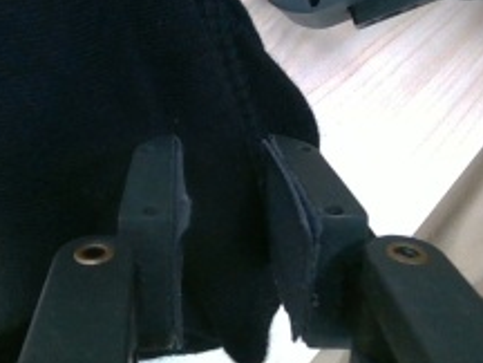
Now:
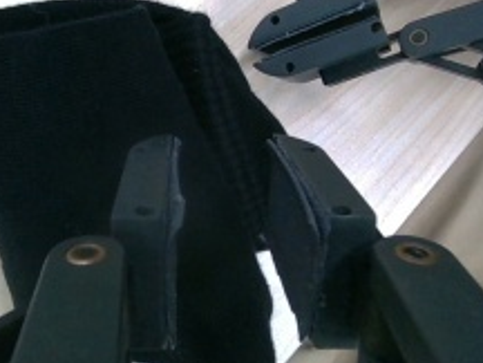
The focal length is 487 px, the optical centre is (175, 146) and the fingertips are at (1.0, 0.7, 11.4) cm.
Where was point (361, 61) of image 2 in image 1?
out of view
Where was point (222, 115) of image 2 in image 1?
[232, 81]
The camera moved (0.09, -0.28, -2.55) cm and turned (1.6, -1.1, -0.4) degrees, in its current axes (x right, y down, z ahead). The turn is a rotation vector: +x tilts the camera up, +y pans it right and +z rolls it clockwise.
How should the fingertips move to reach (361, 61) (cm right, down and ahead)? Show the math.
Same point in image 1: out of view, so can't triangulate
Depth ≈ 14.8 cm
Right of the camera = (x − centre x) × depth / focal length = (361 − 175) × 14.8 / 487 = 5.7 cm
Down from the camera = (y − centre y) × depth / focal length = (61 − 146) × 14.8 / 487 = -2.6 cm
Offset = (right, down, depth) − fingertips = (5.7, -2.6, 14.8) − (1.0, 0.7, 11.4) = (4.7, -3.3, 3.4) cm
Between the fingers? no
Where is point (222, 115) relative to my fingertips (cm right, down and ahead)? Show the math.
Same point in image 1: (232, 81)
Lens distortion: small
Without the rotation = (232, 81) rotated by (-1.6, 1.1, 0.4) degrees = (242, 95)
Disparity in x = 242 − 222 = 20 px
Pixels from centre = 242 − 175 = 67 px
Depth = (focal length × move right − pixels from centre × move ahead) / disparity = (487 × 0.09 − 67 × (-2.55)) / 20 = (43.83 − (-170.85)) / 20 = 214.68 / 20 = 10.7 cm
Right of the camera = (x − centre x) × depth / focal length = (222 − 175) × 10.7 / 487 = 1.0 cm
Down from the camera = (y − centre y) × depth / focal length = (115 − 146) × 10.7 / 487 = -0.7 cm
Offset = (right, down, depth) − fingertips = (1.0, -0.7, 10.7) − (1.0, 0.7, 11.4) = (0.0, -1.4, -0.7) cm
Between the fingers? maybe
